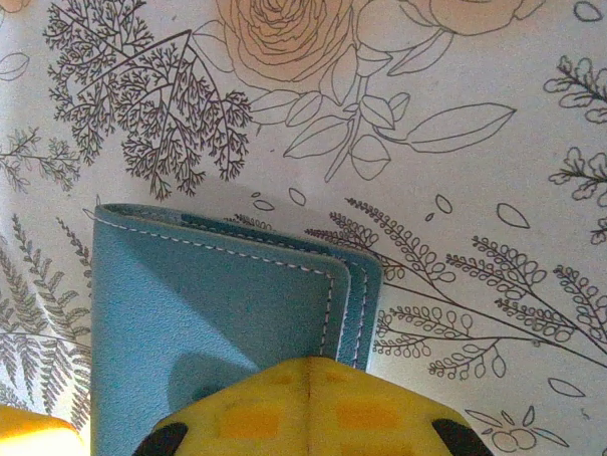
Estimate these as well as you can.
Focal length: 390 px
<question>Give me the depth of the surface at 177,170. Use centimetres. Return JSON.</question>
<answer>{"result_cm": 11.3}</answer>
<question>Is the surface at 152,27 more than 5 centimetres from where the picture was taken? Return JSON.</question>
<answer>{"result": true}</answer>
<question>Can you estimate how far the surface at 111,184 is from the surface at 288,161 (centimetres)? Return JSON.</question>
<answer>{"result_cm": 6.6}</answer>
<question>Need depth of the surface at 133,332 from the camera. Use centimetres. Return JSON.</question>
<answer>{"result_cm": 10.5}</answer>
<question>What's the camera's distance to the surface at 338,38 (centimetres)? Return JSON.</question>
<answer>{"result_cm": 8.6}</answer>
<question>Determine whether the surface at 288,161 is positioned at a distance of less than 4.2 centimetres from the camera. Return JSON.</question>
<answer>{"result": false}</answer>
